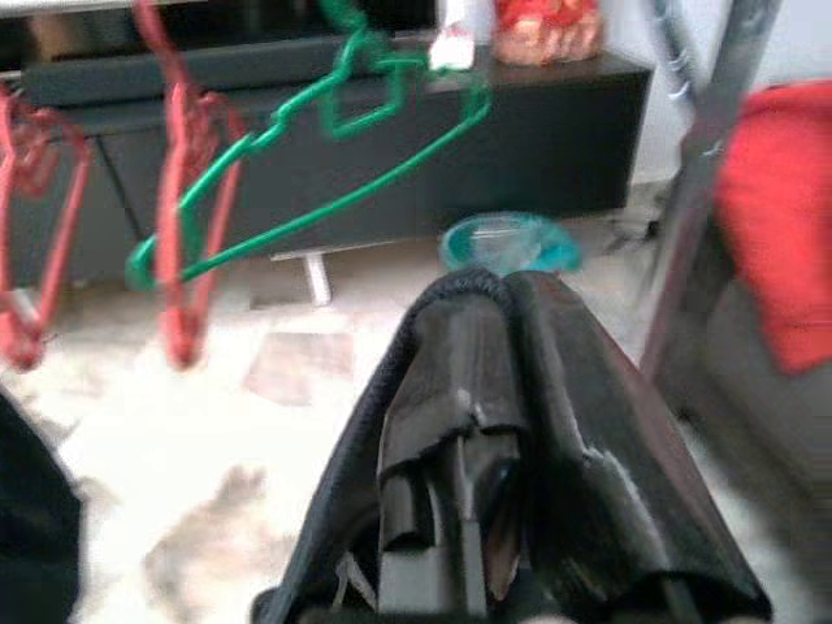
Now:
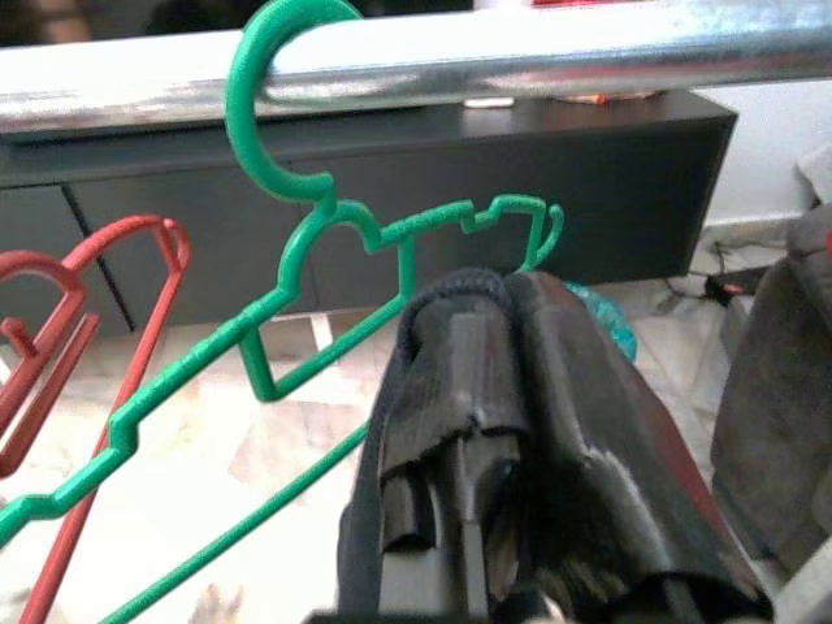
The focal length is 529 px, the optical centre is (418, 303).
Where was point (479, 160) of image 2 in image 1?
[446, 111]
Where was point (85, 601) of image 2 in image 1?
[131, 484]
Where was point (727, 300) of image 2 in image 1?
[662, 239]
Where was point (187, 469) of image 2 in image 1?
[206, 388]
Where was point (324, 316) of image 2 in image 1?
[318, 255]
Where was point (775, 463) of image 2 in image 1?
[684, 333]
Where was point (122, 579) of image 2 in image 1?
[160, 467]
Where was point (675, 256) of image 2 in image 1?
[612, 194]
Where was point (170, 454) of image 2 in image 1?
[190, 377]
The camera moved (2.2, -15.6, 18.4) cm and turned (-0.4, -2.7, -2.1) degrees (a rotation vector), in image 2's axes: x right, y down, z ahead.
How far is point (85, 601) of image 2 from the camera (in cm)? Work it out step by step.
Match in image 1: (131, 484)
Lens distortion: small
Corrected for the turn = (131, 484) rotated by (0.4, 2.7, 2.1) degrees = (157, 466)
Shift in y = 466 - 601 = -135 px
Pixels from centre = 466 - 303 = 163 px
Depth = (focal length * move down - pixels from centre * move ahead) / shift = (529 * (-15.6) - 163 * 18.4) / (-135) = (-8252.4 - 2999.2) / (-135) = -11251.6 / (-135) = 83.3 cm
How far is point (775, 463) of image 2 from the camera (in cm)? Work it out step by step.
Match in image 1: (684, 333)
Lens distortion: small
Corrected for the turn = (684, 333) rotated by (0.4, 2.7, 2.1) degrees = (715, 340)
Shift in y = 340 - 463 = -123 px
Pixels from centre = 340 - 303 = 37 px
Depth = (focal length * move down - pixels from centre * move ahead) / shift = (529 * (-15.6) - 37 * 18.4) / (-123) = (-8252.4 - 680.8) / (-123) = -8933.2 / (-123) = 72.6 cm
